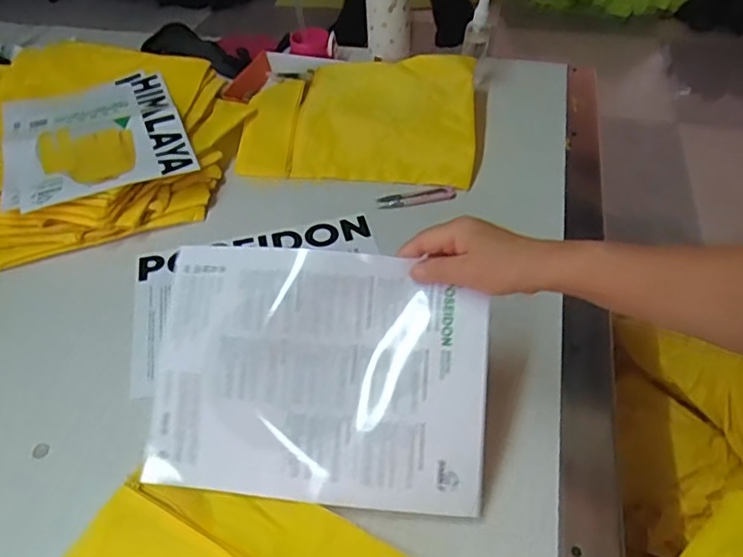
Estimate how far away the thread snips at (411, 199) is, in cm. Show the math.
Endpoints: (377, 204), (457, 192)
Real span ≈ 10.5 cm
Apparent span = sqrt((457 - 377)^2 + (204 - 192)^2) = 81 px
Focal length ≈ 580 px
Depth = focal length * real span / apparent span = 580 * 10.5 / 81 = 75.2 cm
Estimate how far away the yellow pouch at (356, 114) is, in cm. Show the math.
Endpoints: (245, 122), (477, 135)
Real span ≈ 34.0 cm
Apparent span = sqrt((477 - 245)^2 + (135 - 122)^2) = 232 px
Depth = focal length * real span / apparent span = 580 * 34.0 / 232 = 85.0 cm
